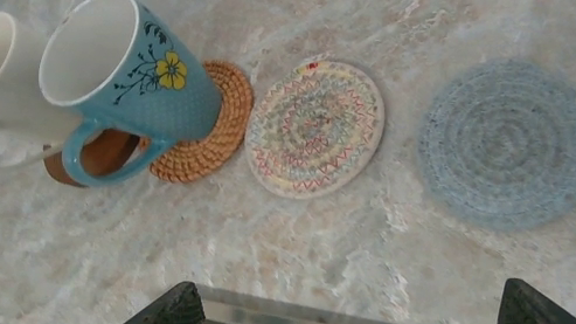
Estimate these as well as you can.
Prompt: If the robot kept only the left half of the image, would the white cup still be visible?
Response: yes

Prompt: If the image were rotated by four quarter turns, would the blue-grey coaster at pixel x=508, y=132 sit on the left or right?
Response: right

